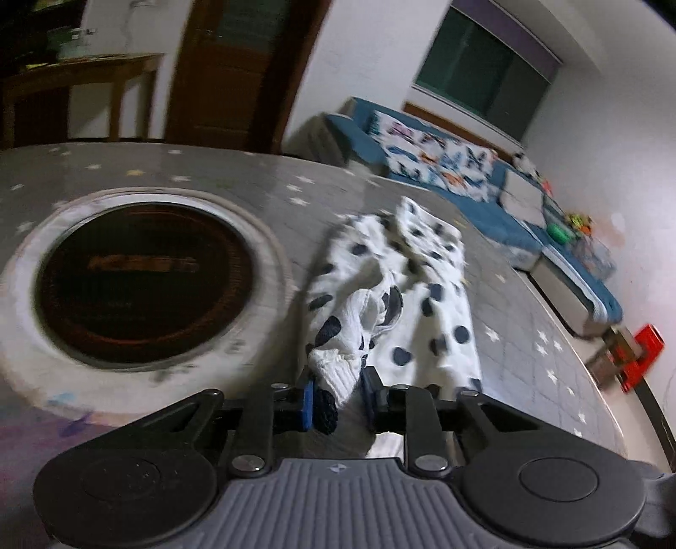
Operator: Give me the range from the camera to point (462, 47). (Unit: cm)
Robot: 221.4 centimeters.
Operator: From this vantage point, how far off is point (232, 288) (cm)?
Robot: 27.3 centimeters.
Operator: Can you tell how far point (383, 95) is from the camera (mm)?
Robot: 1916 millimeters.
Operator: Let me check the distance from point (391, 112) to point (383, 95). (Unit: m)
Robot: 0.159 meters.
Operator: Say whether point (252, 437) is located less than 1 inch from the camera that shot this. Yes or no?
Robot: No.
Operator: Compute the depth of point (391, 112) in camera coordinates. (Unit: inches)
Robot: 75.9 inches.
